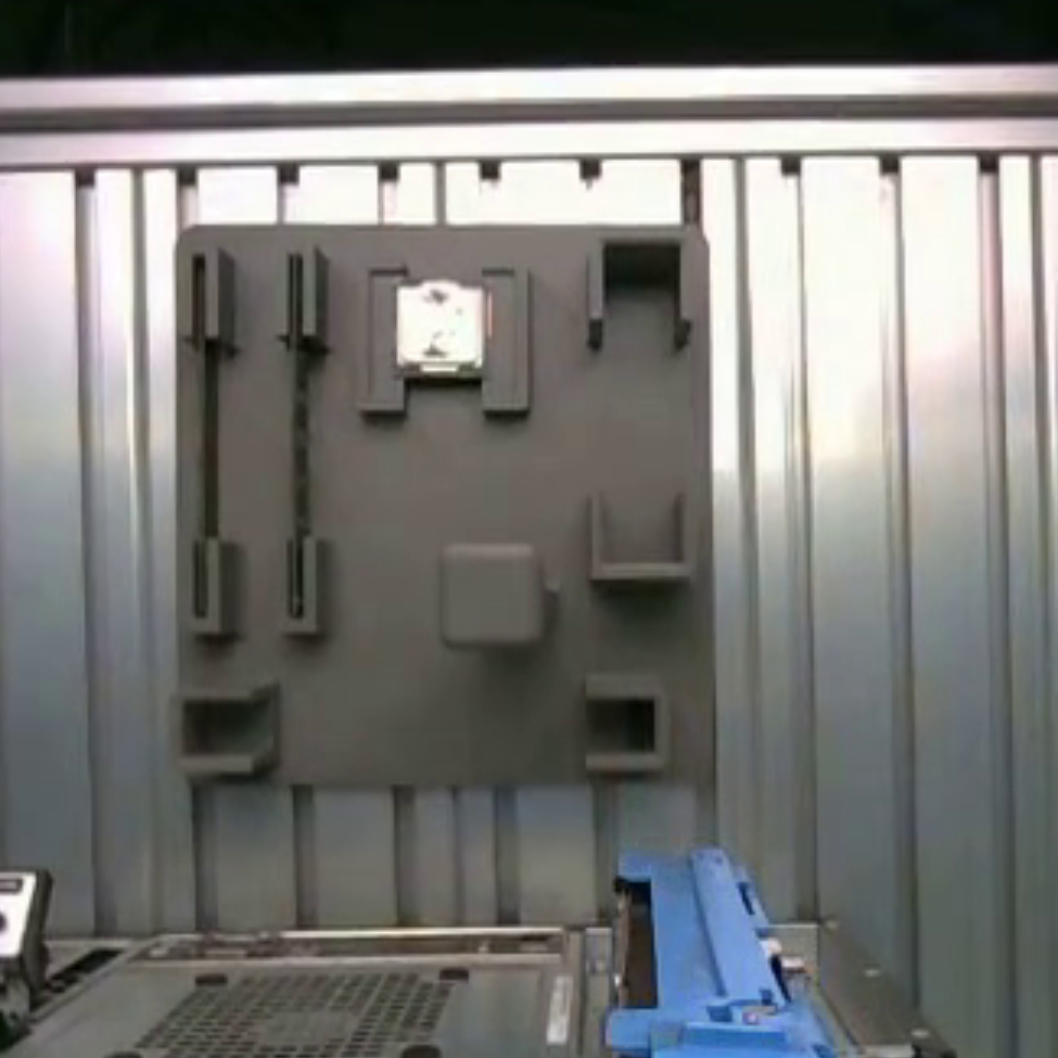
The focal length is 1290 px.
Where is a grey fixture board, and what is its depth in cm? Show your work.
Position in the image: (447, 431)
Edge pixels: (445, 232), (445, 782)
Apparent size = 782 - 232 = 550 px
Actual size ≈ 21.3 cm
Depth = focal length * actual size / apparent size = 1290 * 21.3 / 550 = 50.0 cm
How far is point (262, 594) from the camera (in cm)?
49.6
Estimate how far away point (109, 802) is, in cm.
50.4
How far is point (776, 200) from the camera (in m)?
0.509
